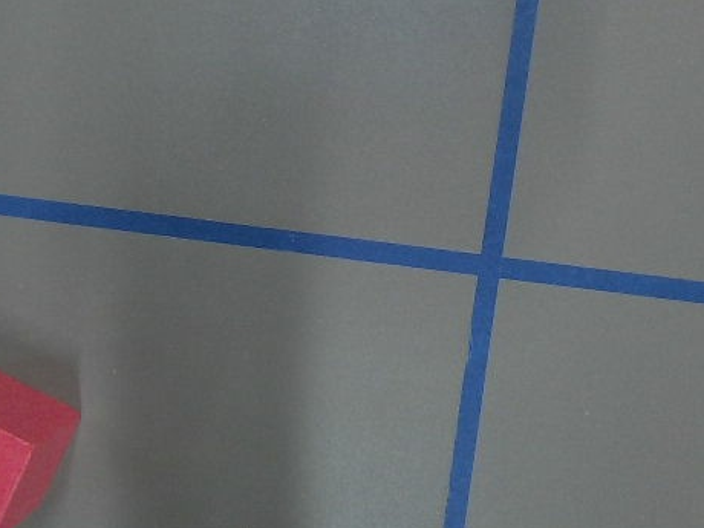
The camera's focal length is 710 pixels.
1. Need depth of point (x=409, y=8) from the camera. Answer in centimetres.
32
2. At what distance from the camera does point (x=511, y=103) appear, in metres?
0.33
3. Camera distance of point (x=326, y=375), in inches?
13
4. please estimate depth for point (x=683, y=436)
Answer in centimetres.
34
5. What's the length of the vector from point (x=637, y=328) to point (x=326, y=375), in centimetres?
15
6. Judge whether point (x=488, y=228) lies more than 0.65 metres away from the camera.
no
